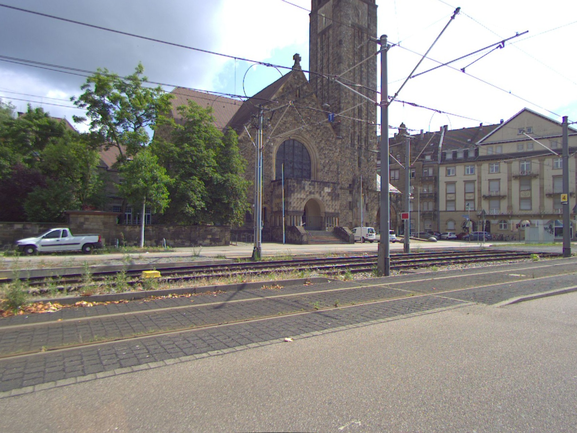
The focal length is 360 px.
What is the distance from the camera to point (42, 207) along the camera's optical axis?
2552 cm

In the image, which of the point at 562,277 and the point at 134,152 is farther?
the point at 134,152

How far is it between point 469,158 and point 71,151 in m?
70.8

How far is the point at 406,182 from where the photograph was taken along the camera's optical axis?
79.9 metres

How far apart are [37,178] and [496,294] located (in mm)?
31649

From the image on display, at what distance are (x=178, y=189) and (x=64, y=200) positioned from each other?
27.3 feet

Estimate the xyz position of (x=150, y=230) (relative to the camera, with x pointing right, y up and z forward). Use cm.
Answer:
(-1084, -108, 2757)

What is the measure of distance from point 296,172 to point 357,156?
10436 mm

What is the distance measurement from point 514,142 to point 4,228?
7941cm

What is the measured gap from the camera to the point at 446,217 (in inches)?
2969

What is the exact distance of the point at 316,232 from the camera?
3934 centimetres

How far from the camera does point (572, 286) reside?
345 inches

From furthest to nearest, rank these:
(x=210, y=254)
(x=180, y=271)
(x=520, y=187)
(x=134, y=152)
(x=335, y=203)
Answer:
1. (x=520, y=187)
2. (x=335, y=203)
3. (x=134, y=152)
4. (x=210, y=254)
5. (x=180, y=271)

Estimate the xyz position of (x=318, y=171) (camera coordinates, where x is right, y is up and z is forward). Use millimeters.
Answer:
(3891, 5555, 45552)

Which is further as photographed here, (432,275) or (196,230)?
(196,230)

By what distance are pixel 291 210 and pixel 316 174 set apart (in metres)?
8.72

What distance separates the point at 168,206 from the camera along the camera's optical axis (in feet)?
93.1

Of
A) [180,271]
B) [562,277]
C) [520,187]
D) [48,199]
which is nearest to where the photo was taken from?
[562,277]

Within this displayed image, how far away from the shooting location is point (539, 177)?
67.5 m

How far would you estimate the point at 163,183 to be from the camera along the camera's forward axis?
2771 cm

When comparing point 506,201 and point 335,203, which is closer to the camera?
point 335,203

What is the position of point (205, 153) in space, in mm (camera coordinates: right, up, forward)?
(-6857, 5004, 29139)

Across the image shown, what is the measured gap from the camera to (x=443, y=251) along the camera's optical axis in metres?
21.4
